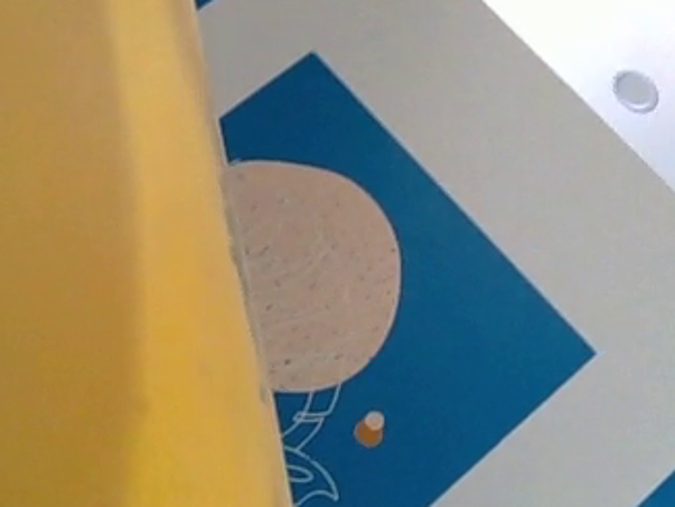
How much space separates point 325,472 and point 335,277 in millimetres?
186

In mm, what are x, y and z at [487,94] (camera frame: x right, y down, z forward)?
(151, -163, 890)

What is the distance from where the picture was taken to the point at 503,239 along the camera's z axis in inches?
32.97

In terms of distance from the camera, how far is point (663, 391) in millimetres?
812

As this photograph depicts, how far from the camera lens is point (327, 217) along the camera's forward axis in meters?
0.814

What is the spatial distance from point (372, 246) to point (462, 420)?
0.609ft

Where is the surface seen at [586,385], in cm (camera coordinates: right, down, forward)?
(23.2, 12.6, 80.1)

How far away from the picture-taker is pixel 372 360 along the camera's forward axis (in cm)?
77.3

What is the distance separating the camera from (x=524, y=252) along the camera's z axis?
837mm

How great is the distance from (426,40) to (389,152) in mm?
138

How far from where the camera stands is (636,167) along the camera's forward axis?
2.929 feet

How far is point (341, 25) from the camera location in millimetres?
887

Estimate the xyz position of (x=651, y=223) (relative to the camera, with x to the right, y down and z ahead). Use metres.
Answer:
(0.311, -0.028, 0.873)

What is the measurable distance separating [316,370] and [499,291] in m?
0.196

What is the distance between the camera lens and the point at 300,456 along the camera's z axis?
73.2 centimetres

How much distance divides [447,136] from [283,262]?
21.9cm

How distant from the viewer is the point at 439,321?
79.8cm

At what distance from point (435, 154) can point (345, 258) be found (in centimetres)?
14.7
